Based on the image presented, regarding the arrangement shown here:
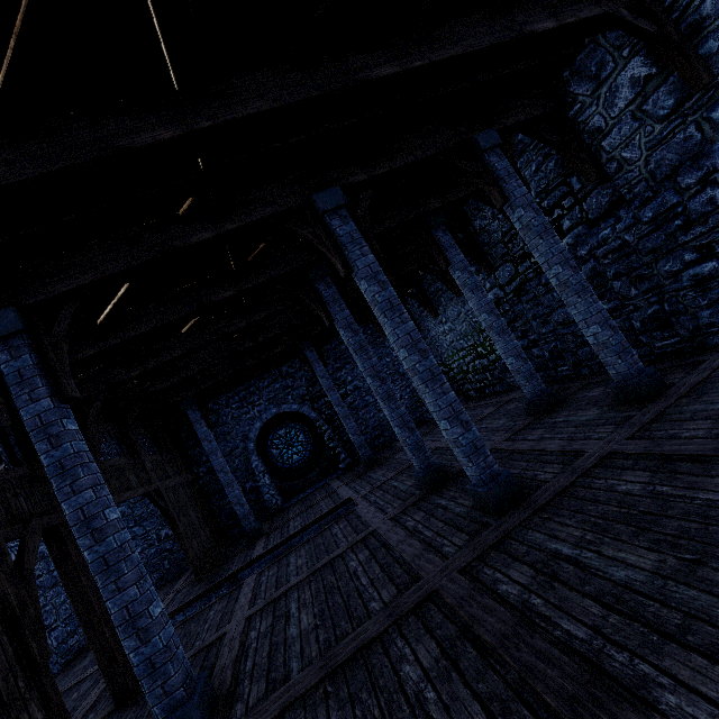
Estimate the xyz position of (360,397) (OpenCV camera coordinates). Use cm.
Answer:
(3, 174, 1666)

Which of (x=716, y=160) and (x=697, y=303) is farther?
(x=697, y=303)

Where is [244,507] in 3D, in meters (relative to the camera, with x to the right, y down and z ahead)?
(-3.92, 5.03, 12.24)

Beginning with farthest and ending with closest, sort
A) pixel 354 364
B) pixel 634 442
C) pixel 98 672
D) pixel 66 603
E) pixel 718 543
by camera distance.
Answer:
pixel 354 364 → pixel 66 603 → pixel 98 672 → pixel 634 442 → pixel 718 543

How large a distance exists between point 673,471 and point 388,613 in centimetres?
352

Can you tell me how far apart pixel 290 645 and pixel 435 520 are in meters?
2.71

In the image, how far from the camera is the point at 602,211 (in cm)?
772

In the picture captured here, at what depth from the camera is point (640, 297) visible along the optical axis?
728 cm

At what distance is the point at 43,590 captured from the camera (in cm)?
1055

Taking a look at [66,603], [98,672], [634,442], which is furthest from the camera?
[66,603]

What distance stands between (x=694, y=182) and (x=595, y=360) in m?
4.18

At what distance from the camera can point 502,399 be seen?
475 inches

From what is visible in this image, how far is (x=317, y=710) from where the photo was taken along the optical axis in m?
3.37

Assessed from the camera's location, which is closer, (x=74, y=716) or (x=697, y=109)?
(x=697, y=109)

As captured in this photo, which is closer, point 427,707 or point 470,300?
point 427,707

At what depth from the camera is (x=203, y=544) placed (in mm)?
11648

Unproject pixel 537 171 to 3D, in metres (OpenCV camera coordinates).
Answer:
(4.25, -4.49, 8.58)

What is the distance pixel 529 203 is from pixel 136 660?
28.1 feet

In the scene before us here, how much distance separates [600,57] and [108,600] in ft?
36.3

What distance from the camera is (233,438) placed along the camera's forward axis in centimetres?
1524

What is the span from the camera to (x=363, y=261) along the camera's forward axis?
5547 millimetres

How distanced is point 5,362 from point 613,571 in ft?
22.3

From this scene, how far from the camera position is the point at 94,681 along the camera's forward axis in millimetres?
7465
